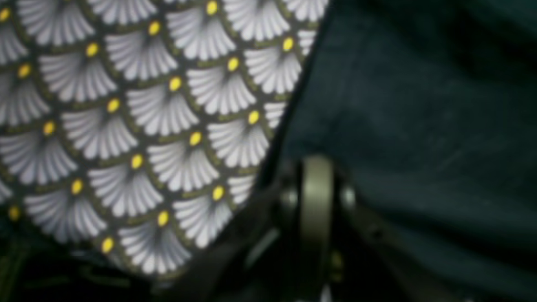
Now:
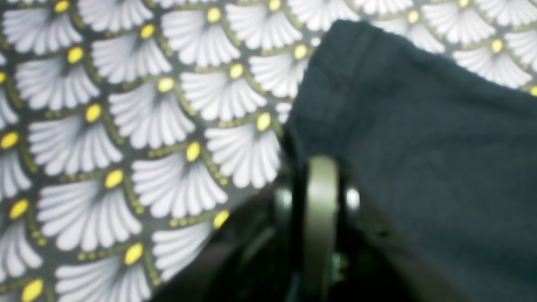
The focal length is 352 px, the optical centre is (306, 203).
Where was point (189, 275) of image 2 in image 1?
on the gripper
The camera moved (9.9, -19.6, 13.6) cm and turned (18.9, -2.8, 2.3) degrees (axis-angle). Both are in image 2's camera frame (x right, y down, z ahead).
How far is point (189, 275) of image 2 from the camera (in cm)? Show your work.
In image 1: it moves with the camera, so can't triangulate
Depth by eye ≈ 7.2 cm
